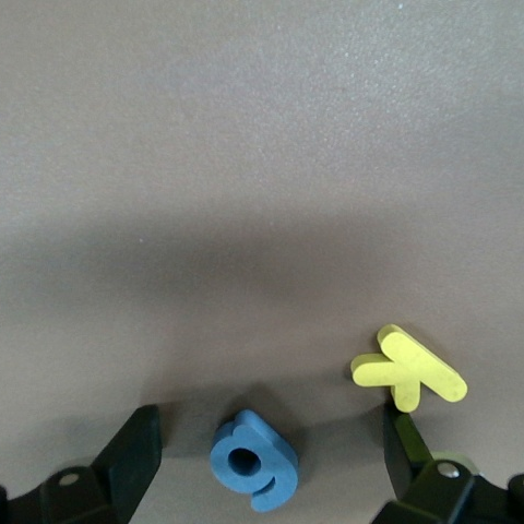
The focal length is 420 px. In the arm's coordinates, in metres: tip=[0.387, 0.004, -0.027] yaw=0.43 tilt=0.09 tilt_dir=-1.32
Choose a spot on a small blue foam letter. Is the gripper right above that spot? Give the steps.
Small blue foam letter: at (252, 461)
Where the gripper would land: (272, 417)
Gap right in the picture: about -0.005 m
Gap up in the picture: about -0.004 m
Picture right, in the arm's axes = (cos(yaw), sin(yaw)) = (cos(0.43), sin(0.43)) = (0.909, 0.417)
Picture up, in the arm's axes = (-sin(yaw), cos(yaw)) = (-0.417, 0.909)
Move = gap right * picture right + gap up * picture up = -0.005 * (0.909, 0.417) + (-0.004) * (-0.417, 0.909) = (-0.003, -0.006) m
Goal = tip + move = (0.387, 0.004) + (-0.003, -0.006) = (0.384, -0.002) m
Length of the move = sqrt((-0.003)^2 + (-0.006)^2) = 0.007 m
Lined up (within 0.02 m)? 0.007 < 0.02, so yes
